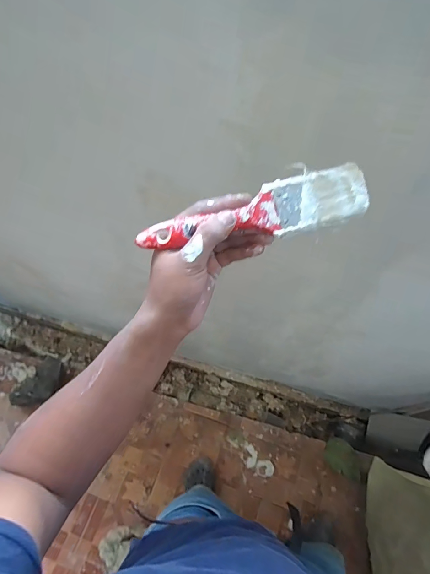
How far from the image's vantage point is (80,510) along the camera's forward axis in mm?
1283

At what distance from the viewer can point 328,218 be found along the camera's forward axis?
0.318 meters

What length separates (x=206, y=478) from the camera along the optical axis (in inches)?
50.68

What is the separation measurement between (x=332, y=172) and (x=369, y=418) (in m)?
1.441

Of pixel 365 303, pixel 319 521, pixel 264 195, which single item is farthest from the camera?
pixel 319 521

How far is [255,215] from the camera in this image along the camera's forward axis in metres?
0.313

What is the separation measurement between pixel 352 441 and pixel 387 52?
153.0 centimetres

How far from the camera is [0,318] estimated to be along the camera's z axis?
5.945 ft

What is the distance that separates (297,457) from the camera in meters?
1.378

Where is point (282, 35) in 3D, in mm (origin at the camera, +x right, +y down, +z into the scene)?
(68, -253, 349)

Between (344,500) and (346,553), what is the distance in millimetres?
165

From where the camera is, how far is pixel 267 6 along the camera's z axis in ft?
1.088

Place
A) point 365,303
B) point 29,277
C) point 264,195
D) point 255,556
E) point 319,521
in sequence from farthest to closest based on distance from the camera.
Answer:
point 29,277, point 319,521, point 365,303, point 255,556, point 264,195

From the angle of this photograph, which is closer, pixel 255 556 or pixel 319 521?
pixel 255 556

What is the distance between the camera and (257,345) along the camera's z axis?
1198mm

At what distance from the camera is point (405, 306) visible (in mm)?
731

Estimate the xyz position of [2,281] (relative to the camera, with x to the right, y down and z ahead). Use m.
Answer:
(-0.998, -0.025, 1.631)

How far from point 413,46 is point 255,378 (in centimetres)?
140.1

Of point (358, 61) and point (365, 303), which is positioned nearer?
point (358, 61)

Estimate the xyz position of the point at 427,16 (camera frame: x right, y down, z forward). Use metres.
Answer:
(0.185, -0.234, 0.301)

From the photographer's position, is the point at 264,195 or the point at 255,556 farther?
the point at 255,556

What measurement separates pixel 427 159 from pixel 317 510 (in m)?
1.330

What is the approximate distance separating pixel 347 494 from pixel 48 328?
1552 mm
